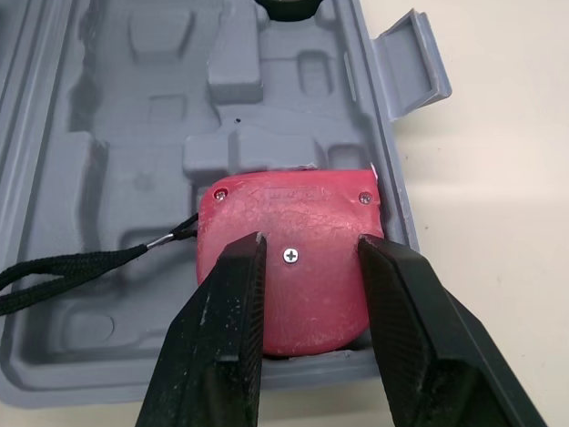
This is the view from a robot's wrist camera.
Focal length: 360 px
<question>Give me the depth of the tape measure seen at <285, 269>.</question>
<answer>3.9 in.</answer>
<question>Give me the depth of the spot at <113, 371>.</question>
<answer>3.5 in.</answer>
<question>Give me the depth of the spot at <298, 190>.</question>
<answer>4.3 in.</answer>
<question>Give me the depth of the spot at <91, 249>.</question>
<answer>4.3 in.</answer>
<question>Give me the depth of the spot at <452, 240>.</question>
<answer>5.1 in.</answer>
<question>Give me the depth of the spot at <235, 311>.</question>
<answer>2.5 in.</answer>
